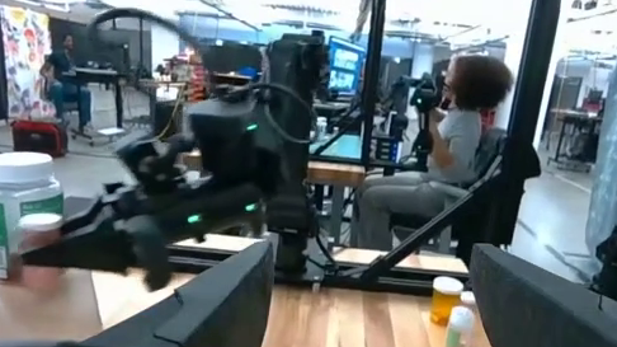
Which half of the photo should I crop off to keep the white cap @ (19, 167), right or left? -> Right
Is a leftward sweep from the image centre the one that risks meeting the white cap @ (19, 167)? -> Yes
